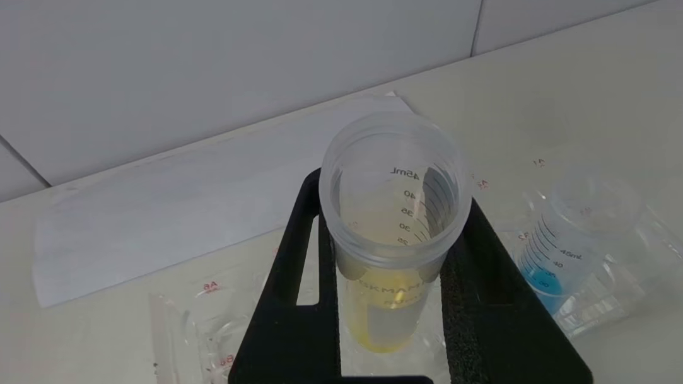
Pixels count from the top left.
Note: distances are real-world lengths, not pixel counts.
The straight-line distance between the spot at pixel (498,363) and the spot at pixel (506,355) is 2 millimetres.
Comparing the spot at pixel (550,229) with the spot at pixel (181,200), the object at greater depth is the spot at pixel (181,200).
Between the spot at pixel (111,347) and the spot at pixel (666,54), the object deeper in the scene is the spot at pixel (666,54).
A string stretched from the spot at pixel (181,200) to the spot at pixel (111,347) would measure 109 millimetres.
The spot at pixel (31,307) appears at a camera distance of 267 millimetres.
From the lens, the spot at pixel (498,363) is about 66 millimetres away.
The photo places the spot at pixel (506,355) at a depth of 67 millimetres.
